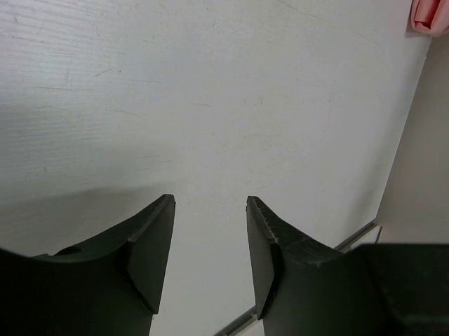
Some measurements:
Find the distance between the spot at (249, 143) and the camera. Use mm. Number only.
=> 275
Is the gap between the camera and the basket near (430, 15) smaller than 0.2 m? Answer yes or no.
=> No.
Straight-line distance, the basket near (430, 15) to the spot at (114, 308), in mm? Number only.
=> 610
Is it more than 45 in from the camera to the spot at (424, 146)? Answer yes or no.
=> No.
